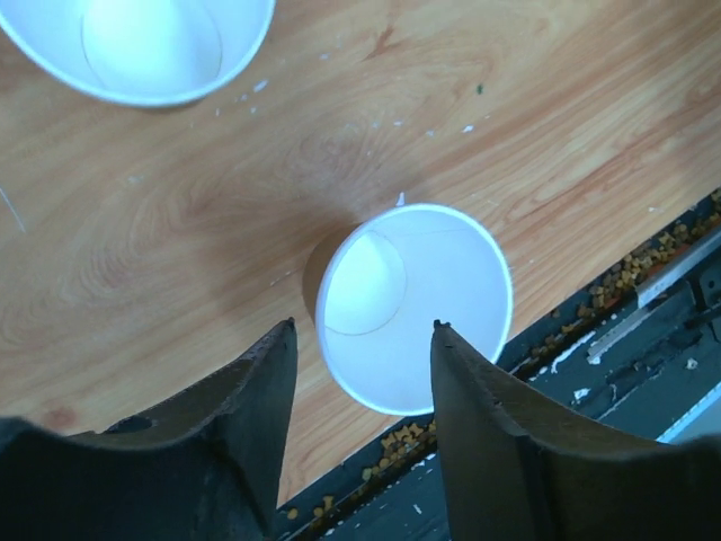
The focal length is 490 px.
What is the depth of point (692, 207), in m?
0.40
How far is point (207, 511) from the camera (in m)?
0.06
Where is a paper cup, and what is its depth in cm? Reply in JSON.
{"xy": [145, 53], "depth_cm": 23.2}
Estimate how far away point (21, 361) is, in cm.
23.3
